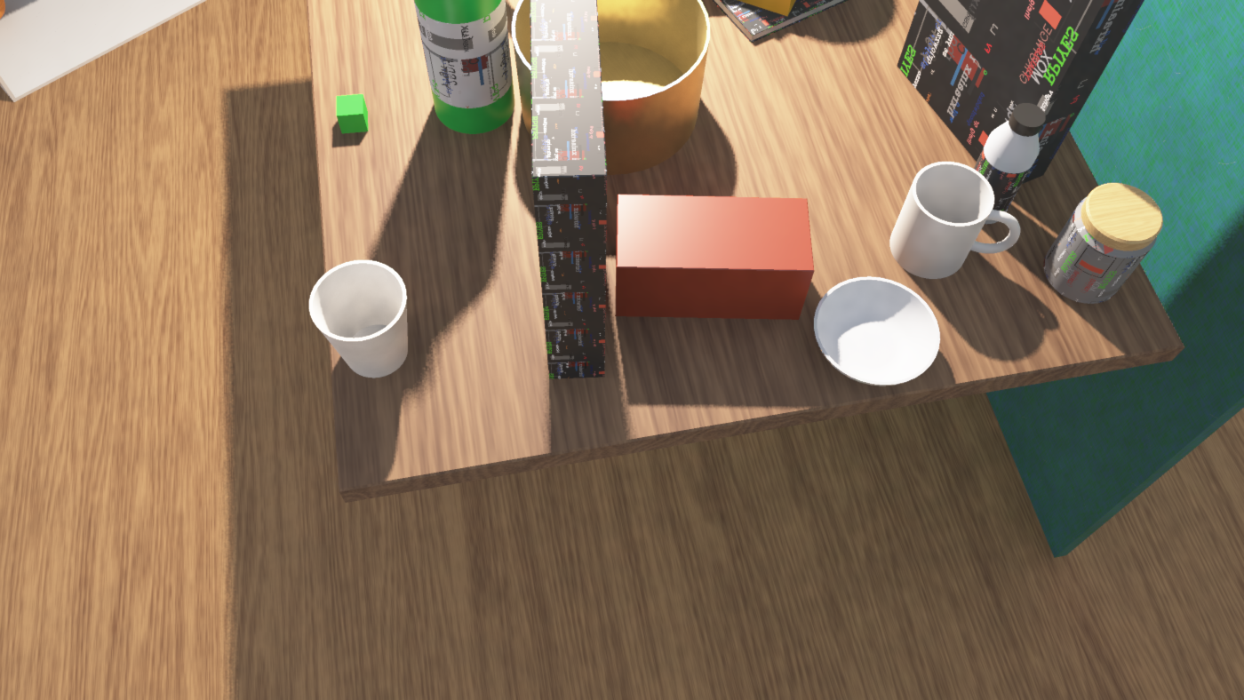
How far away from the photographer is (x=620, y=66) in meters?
1.175

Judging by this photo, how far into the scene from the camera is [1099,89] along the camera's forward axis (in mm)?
1308

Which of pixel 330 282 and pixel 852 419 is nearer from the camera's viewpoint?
pixel 330 282

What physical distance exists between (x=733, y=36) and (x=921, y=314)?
1.384 feet

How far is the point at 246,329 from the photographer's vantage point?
5.861ft

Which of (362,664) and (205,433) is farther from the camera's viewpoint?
(205,433)

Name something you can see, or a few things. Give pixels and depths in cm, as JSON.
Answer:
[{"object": "mug", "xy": [948, 202], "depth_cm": 104.9}, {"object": "box", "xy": [570, 183], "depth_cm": 72.9}]

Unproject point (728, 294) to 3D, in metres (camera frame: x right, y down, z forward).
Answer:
(0.100, -0.052, 0.978)

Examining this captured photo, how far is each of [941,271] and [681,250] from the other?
27.5 cm

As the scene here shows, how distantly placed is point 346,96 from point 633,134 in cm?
31.6

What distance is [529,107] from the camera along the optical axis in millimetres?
1079

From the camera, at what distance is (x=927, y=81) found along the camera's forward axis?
114.6cm

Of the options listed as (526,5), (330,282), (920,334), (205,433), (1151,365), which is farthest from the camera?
(205,433)

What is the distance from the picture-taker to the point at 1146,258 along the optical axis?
126.9cm

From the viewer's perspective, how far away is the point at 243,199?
6.311ft

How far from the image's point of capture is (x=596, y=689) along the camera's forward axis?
1500 mm

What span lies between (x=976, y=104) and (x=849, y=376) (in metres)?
0.348

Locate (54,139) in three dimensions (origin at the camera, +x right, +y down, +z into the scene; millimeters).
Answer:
(-1081, -402, 1986)
